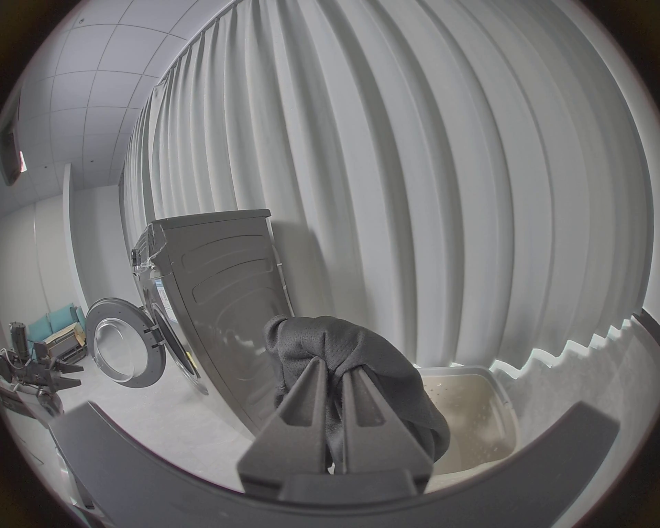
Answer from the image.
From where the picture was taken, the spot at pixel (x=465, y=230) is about 53.9 cm away.
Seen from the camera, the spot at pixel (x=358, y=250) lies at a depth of 72.7 cm.
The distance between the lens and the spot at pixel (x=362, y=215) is 66.8 cm.
